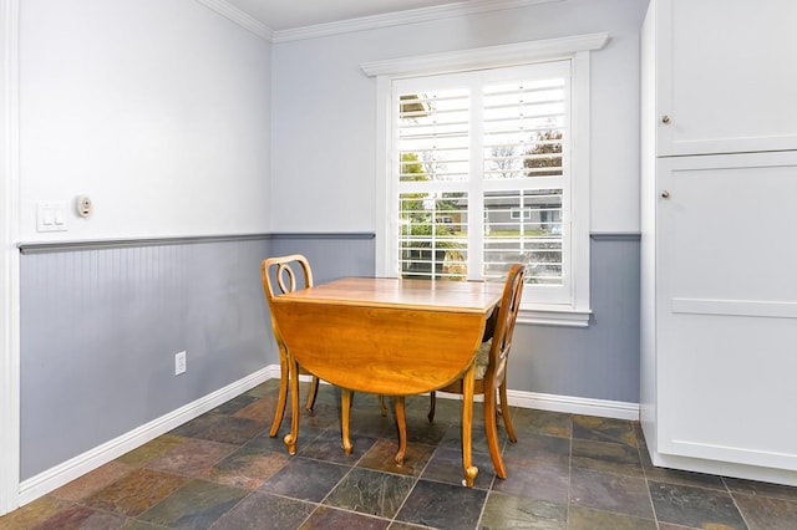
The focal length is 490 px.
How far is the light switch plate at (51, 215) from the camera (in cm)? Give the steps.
Edge pixels: (36, 217), (66, 217)
Real size ≈ 11.7 cm
Size in pixels = 66 - 36 = 30 px
Depth = focal length * real size / size in pixels = 490 * 11.7 / 30 = 191.1 cm
